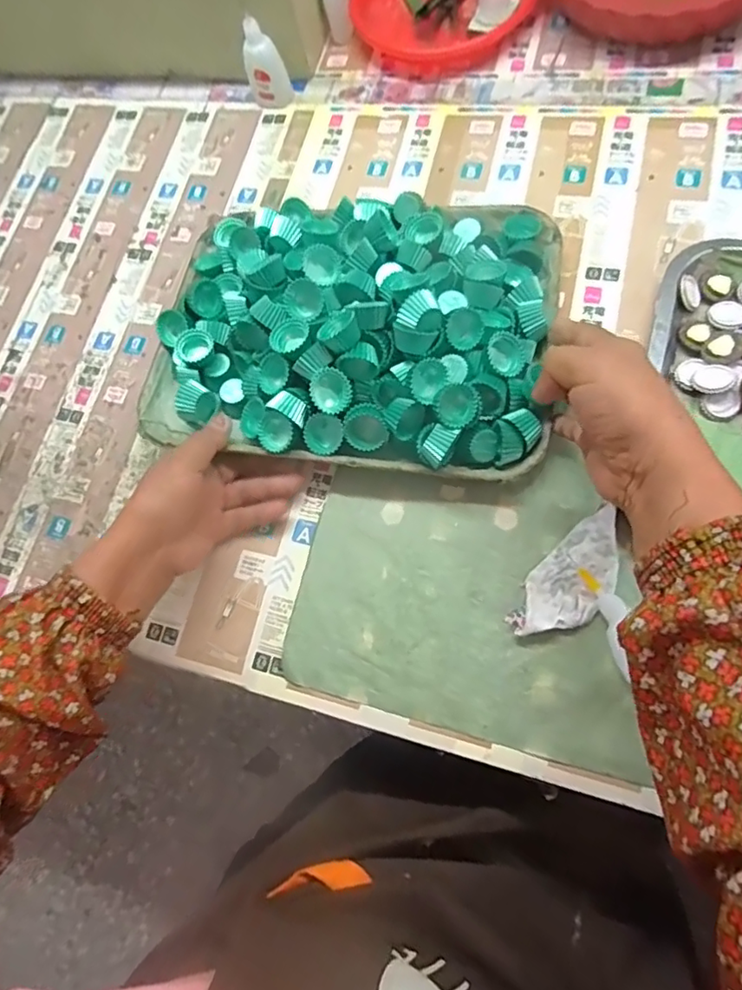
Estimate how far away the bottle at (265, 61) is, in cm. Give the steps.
Opposite edges: (246, 15), (279, 108)
Physical size ~ 10.3 cm
Size in the image = sqrt((279 - 246)**2 + (108 - 15)**2) = 99 px
Focal length ~ 560 px
Depth = focal length * physical size / size in the image = 560 * 10.3 / 99 = 58.3 cm
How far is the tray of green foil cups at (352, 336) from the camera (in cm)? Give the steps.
Opposite edges: (155, 322), (551, 322)
Physical size ~ 32.8 cm
Size in the image = 551 - 155 = 396 px
Depth = focal length * physical size / size in the image = 560 * 32.8 / 396 = 46.4 cm
